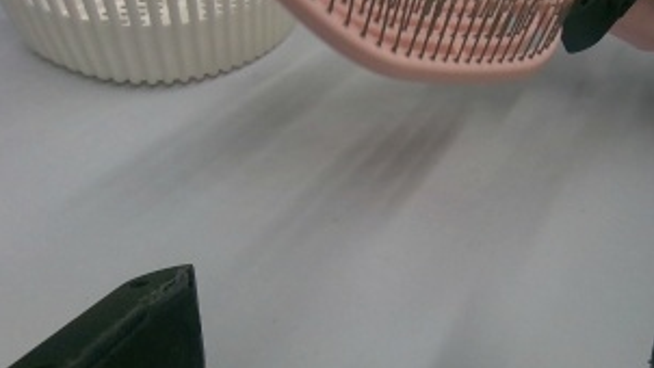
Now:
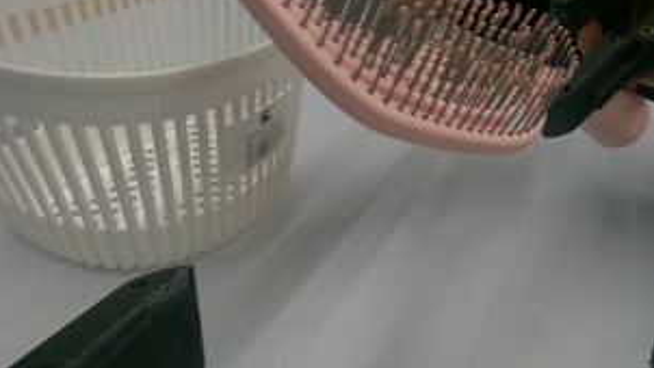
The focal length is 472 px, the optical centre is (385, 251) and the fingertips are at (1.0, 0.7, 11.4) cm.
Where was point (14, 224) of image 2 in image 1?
[30, 37]
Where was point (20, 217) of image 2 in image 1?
[41, 20]
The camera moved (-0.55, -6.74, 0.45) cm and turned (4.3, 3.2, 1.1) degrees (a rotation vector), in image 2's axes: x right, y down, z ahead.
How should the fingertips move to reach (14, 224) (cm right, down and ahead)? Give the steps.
Same point in image 1: (30, 37)
Lens distortion: small
Corrected for the turn = (30, 37) rotated by (-4.3, -3.2, -1.1) degrees = (-5, 77)
Disparity in y = 77 - 224 = -147 px
Pixels from centre = 77 - 251 = -174 px
Depth = (focal length * move down - pixels from centre * move ahead) / disparity = (472 * (-6.74) - (-174) * 0.45) / (-147) = (-3181.28 - (-78.3)) / (-147) = -3102.98 / (-147) = 21.1 cm
Right of the camera ≈ -16.8 cm
Down from the camera ≈ -1.2 cm
From the fingertips = (right, down, depth) - fingertips = (-16.8, -1.2, 21.1) - (1.0, 0.7, 11.4) = (-17.8, -1.9, 9.7) cm
Is that point where the fingertips would close? no
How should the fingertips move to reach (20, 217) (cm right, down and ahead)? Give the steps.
Same point in image 1: (41, 20)
Lens distortion: small
Corrected for the turn = (41, 20) rotated by (-4.3, -3.2, -1.1) degrees = (7, 60)
Disparity in y = 60 - 217 = -157 px
Pixels from centre = 60 - 251 = -191 px
Depth = (focal length * move down - pixels from centre * move ahead) / disparity = (472 * (-6.74) - (-191) * 0.45) / (-157) = (-3181.28 - (-85.95)) / (-157) = -3095.33 / (-157) = 19.7 cm
Right of the camera ≈ -15.4 cm
Down from the camera ≈ -1.4 cm
From the fingertips = (right, down, depth) - fingertips = (-15.4, -1.4, 19.7) - (1.0, 0.7, 11.4) = (-16.4, -2.1, 8.3) cm
Is that point where the fingertips would close? no
